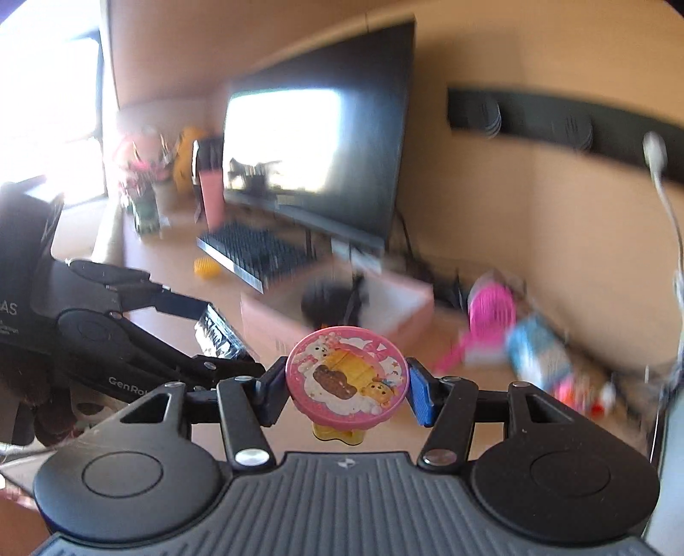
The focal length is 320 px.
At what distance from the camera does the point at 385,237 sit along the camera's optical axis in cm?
52.0

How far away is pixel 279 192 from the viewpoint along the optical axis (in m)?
0.74

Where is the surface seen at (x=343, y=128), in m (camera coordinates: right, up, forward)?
(-0.008, 0.303, 0.538)

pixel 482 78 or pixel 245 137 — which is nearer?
pixel 482 78

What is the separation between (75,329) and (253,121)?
2.695 feet

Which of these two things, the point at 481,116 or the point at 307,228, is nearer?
the point at 481,116

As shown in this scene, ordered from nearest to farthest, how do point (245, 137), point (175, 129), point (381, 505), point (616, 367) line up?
point (381, 505) < point (616, 367) < point (245, 137) < point (175, 129)

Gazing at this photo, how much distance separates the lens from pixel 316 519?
1.69 inches

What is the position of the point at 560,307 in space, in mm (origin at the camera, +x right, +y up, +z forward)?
(337, -25, 423)

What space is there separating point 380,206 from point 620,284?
0.40 meters

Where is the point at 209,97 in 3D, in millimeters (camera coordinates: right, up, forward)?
(-786, 1105, 1445)

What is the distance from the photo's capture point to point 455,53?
0.43 meters

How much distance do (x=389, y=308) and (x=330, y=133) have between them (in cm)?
35.2

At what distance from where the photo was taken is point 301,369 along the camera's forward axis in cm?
12.0

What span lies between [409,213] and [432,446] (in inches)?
23.91

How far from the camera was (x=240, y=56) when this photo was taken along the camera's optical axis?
0.81 meters

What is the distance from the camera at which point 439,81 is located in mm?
474

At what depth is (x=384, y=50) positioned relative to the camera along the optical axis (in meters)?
0.42

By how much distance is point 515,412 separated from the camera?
0.07 metres

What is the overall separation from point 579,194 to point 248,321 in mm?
511

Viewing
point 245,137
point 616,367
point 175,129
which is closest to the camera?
point 616,367

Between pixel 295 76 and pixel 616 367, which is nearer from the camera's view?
pixel 616 367

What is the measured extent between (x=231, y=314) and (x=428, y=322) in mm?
318
